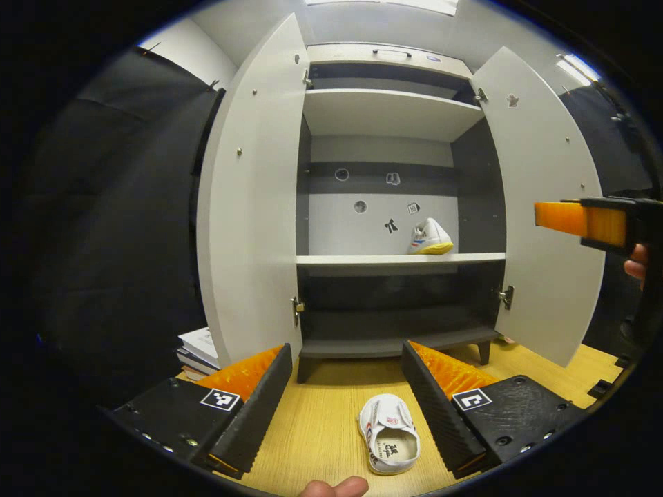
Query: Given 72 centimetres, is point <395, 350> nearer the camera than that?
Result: Yes
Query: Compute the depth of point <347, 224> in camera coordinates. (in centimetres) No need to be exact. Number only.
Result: 71
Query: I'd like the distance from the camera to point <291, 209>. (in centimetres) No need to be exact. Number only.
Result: 41
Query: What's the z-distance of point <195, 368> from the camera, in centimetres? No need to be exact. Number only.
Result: 38
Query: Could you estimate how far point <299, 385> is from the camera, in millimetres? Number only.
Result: 407
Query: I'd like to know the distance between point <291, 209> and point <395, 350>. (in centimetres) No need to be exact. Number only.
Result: 37
